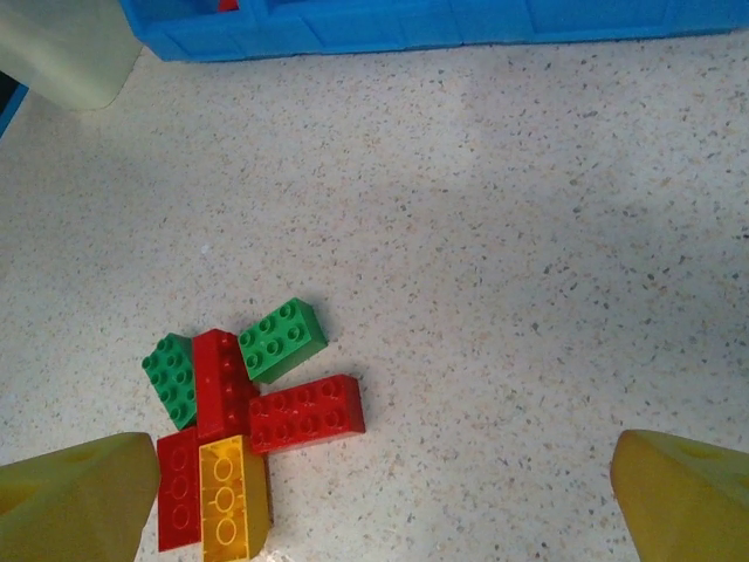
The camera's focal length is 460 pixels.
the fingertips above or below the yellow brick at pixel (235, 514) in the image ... above
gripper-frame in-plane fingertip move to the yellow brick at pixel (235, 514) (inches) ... left by 3, down by 6
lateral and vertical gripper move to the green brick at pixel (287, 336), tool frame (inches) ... left by 2, down by 3
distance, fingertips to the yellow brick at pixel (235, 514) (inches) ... 8
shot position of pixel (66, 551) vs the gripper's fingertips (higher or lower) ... lower
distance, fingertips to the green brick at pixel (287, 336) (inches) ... 7
